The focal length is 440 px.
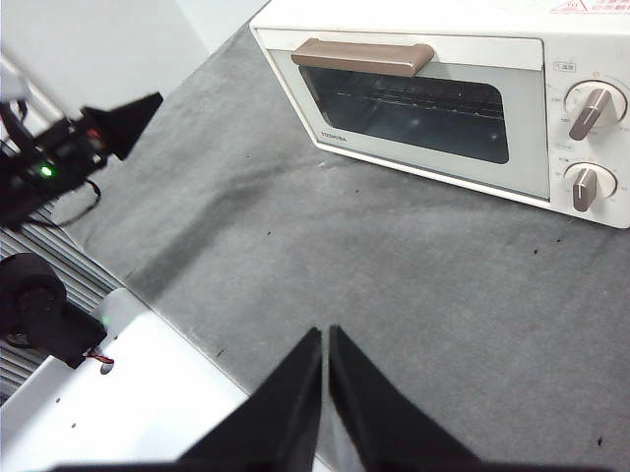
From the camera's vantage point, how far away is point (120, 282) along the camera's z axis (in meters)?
0.61

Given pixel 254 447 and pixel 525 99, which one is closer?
pixel 254 447

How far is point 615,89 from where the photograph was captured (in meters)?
0.27

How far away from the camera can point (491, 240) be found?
0.43m

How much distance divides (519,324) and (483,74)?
0.21 meters

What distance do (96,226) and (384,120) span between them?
504mm

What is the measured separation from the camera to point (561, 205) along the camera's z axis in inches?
15.15

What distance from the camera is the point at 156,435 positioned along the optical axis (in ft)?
1.47

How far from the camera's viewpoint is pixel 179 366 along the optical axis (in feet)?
1.60

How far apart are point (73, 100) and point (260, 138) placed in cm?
107.7

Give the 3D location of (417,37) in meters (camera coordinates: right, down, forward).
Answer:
(0.072, -0.150, 0.338)

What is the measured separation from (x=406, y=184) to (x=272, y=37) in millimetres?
217

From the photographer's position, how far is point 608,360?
1.104ft

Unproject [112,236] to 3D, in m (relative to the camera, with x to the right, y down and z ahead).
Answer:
(-0.323, 0.003, 0.685)

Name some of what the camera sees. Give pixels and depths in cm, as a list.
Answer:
- white base plate (109,394): 50.0 cm
- oven (443,93): 37.8 cm

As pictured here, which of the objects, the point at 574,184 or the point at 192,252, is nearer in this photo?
the point at 574,184

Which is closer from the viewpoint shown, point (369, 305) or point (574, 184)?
point (574, 184)

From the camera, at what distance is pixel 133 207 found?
0.71 m
